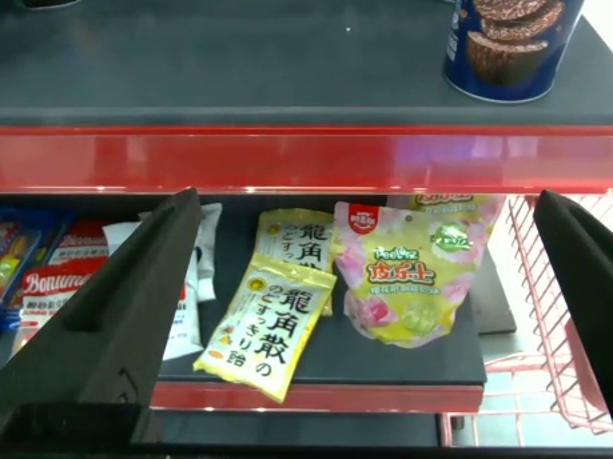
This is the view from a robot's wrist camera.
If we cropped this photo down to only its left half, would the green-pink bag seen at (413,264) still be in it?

no

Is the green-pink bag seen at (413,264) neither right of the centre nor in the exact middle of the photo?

no

